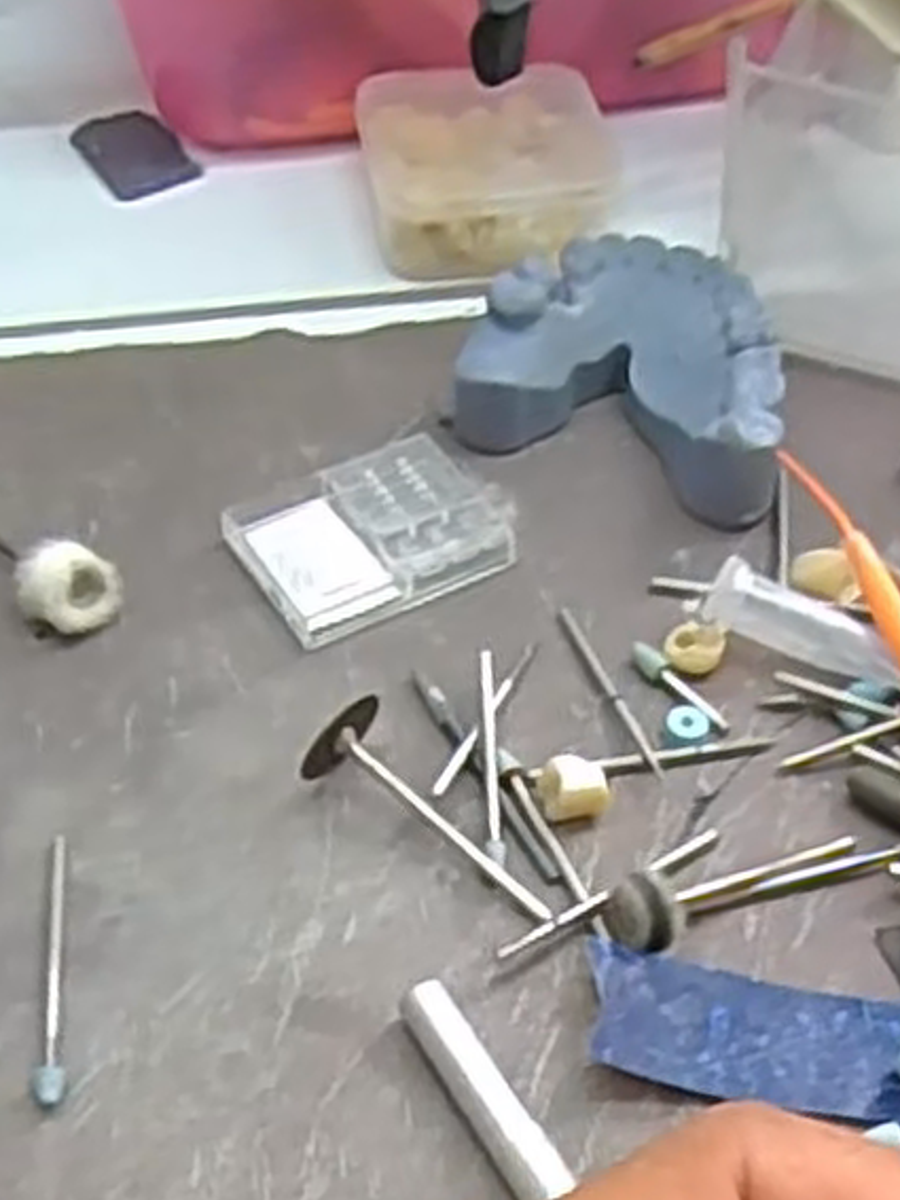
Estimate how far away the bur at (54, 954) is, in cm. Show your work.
Edge pixels: (52, 841), (50, 1111)
Real size ≈ 4.0 cm
Size in pixels = √((52 − 50)² + (1111 − 841)²) = 270 px
Focal length ≈ 1520 px
Depth = focal length × real size / size in pixels = 1520 × 4.0 / 270 = 22.5 cm
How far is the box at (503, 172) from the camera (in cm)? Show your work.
Edge pixels: (364, 172), (620, 172)
Real size ≈ 5.9 cm
Size in pixels = 620 − 364 = 256 px
Depth = focal length × real size / size in pixels = 1520 × 5.9 / 256 = 35.0 cm
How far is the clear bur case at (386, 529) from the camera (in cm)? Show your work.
Edge pixels: (257, 587), (496, 487)
Real size ≈ 4.8 cm
Size in pixels = √((496 − 257)² + (587 − 487)²) = 259 px
Depth = focal length × real size / size in pixels = 1520 × 4.8 / 259 = 28.2 cm
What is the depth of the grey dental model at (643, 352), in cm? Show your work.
Edge pixels: (452, 382), (784, 382)
Real size ≈ 6.6 cm
Size in pixels = 784 − 452 = 332 px
Depth = focal length × real size / size in pixels = 1520 × 6.6 / 332 = 30.2 cm
